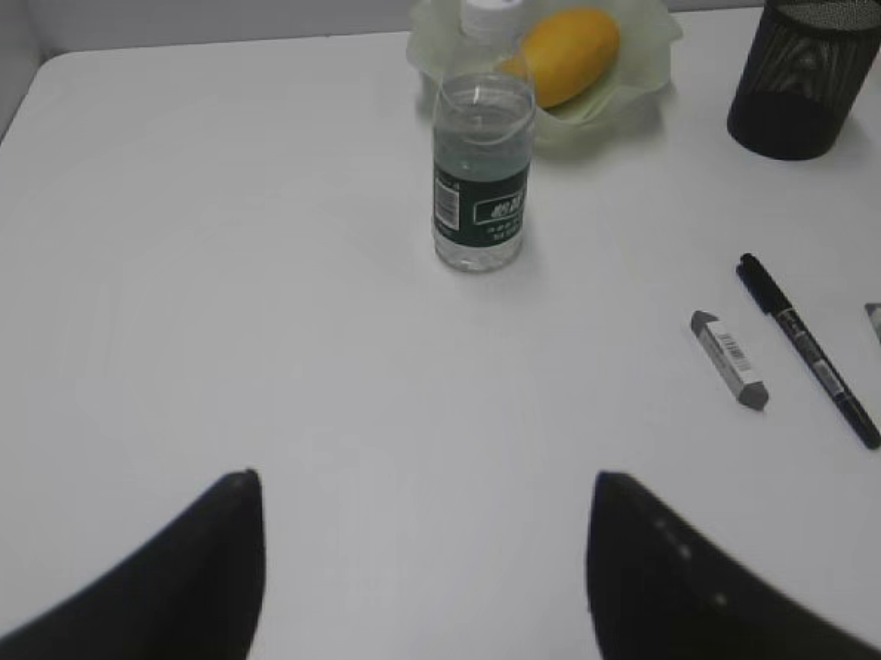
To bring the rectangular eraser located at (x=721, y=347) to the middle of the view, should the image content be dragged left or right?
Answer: left
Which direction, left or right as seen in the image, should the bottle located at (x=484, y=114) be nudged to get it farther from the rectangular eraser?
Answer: left
